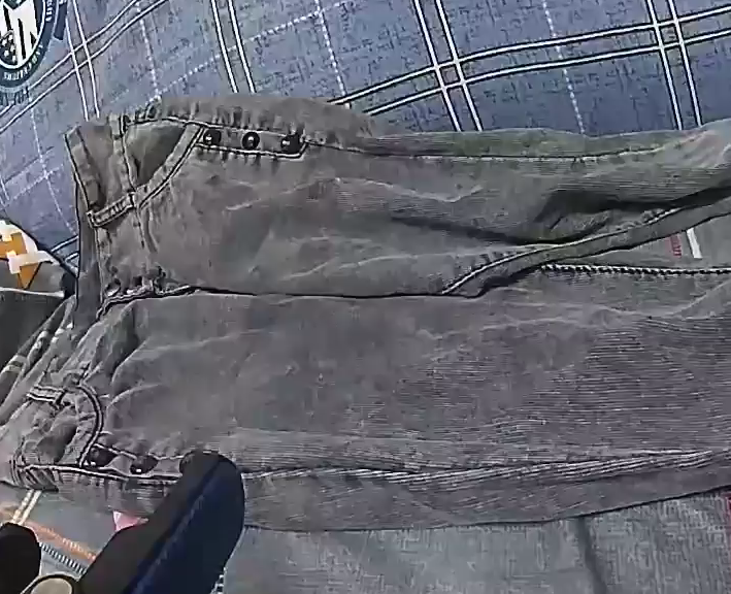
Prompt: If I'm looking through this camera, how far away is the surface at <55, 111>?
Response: 543 mm

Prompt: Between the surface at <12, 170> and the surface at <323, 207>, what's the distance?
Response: 386 mm

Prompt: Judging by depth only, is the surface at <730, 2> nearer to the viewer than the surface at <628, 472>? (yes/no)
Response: no

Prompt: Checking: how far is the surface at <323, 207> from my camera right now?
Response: 423 mm

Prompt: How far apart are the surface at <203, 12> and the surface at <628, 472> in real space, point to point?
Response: 456 mm

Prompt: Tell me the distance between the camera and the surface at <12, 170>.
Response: 582 mm

